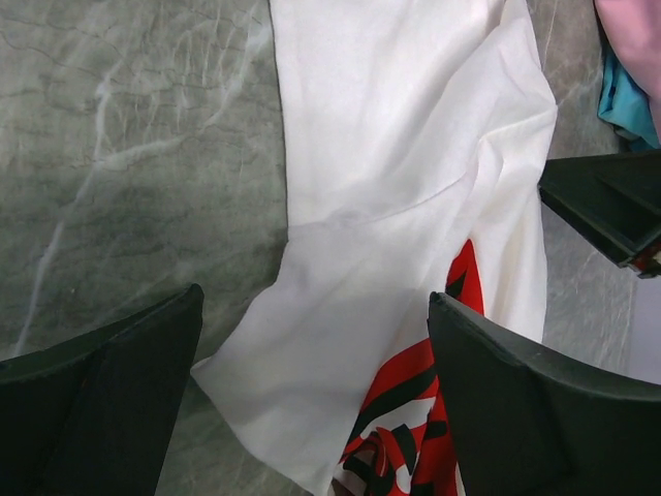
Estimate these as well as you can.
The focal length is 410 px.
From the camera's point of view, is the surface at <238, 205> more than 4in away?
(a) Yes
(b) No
a
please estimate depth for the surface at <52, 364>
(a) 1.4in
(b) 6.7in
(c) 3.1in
c
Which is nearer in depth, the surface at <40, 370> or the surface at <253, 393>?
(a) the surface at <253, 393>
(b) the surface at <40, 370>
b
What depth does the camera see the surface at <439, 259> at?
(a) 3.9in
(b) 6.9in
b
